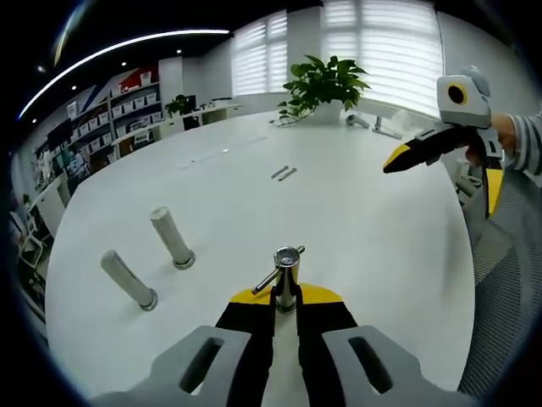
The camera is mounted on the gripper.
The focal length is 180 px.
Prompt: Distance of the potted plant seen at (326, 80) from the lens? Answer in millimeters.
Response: 630 mm from the camera.

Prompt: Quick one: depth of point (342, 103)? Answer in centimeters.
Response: Roughly 67.1 cm.

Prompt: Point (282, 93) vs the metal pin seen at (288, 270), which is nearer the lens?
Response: The metal pin seen at (288, 270) is the nearer one.

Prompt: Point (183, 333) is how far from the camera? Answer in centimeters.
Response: It's 10.3 cm away.

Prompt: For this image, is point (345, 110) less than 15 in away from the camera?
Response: no

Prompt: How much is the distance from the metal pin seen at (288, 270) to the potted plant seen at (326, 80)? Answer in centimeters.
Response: Straight line: 81.7 cm.

